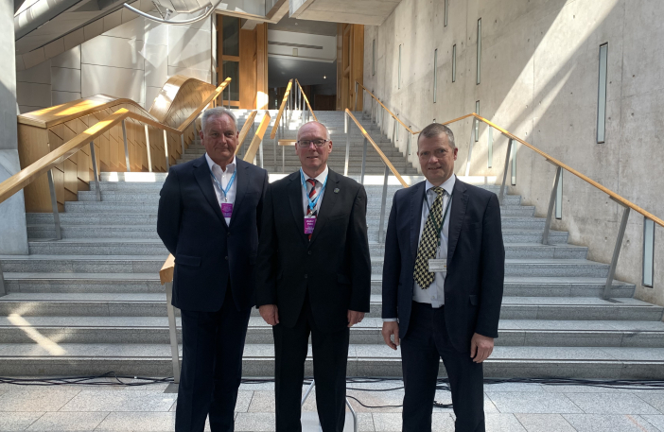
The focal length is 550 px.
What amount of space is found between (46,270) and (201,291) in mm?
3039

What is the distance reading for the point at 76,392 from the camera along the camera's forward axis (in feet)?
10.9

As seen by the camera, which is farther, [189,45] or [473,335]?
[189,45]

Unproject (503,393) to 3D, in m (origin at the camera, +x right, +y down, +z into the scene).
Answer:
(1.05, 1.09, 3.38)

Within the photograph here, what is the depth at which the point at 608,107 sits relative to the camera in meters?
4.95

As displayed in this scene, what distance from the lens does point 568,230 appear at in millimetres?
5635

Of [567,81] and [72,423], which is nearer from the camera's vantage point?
[72,423]

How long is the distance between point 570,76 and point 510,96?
1.22 m

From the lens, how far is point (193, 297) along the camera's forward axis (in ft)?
7.78

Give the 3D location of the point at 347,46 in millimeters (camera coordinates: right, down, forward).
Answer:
(495, -5348, 17434)

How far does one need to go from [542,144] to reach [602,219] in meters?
1.29

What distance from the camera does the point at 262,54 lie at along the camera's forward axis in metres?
18.9

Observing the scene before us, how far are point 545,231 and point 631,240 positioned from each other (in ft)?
2.93

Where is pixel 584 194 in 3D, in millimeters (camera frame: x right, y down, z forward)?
(2458, -212, 5353)

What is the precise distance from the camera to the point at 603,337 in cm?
394

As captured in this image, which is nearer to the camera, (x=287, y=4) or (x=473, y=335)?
(x=473, y=335)

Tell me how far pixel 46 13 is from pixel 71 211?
13.4 feet

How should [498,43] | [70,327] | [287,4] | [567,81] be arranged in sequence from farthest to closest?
1. [287,4]
2. [498,43]
3. [567,81]
4. [70,327]

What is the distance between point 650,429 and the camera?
9.44 feet

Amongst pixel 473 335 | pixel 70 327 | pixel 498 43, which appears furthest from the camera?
pixel 498 43

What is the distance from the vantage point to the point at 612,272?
438cm

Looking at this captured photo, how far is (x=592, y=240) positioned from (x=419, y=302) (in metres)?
3.70

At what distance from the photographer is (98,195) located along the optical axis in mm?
6137
